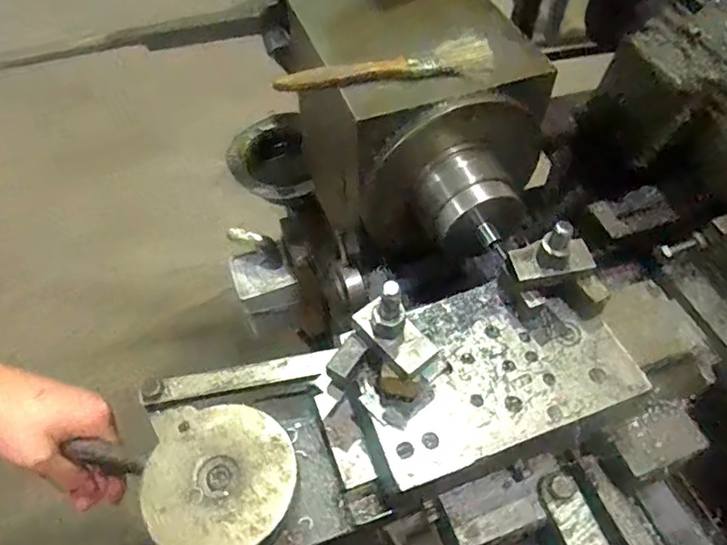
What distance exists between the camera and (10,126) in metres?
1.776

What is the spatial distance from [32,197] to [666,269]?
2.066 meters

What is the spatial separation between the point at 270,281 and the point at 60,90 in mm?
1356

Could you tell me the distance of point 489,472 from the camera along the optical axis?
0.397 meters

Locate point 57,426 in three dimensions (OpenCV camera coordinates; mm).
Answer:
(-212, 107, 390)

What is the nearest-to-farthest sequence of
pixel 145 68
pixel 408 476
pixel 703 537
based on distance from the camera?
pixel 408 476
pixel 703 537
pixel 145 68

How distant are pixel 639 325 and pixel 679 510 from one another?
13.4 centimetres

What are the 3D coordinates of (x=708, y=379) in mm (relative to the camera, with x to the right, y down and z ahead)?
(264, 82, 431)

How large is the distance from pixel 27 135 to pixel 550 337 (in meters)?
1.924

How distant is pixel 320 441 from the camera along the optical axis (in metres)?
0.412

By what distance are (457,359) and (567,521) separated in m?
0.125

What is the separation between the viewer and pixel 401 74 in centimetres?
39.9

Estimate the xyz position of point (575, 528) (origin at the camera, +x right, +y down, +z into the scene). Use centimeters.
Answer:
(13.7, 16.6, 36.4)

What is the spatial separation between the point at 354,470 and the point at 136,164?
5.736 feet

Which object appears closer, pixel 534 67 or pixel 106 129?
pixel 534 67

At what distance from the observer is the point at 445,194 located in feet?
1.358

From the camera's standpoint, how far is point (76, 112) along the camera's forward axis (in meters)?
1.760

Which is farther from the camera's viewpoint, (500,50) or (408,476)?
(500,50)

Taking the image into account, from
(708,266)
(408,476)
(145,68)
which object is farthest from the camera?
(145,68)

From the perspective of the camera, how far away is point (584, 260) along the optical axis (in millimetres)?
383

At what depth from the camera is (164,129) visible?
186.3cm

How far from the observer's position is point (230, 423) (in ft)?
1.294

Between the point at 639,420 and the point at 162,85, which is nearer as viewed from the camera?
the point at 639,420
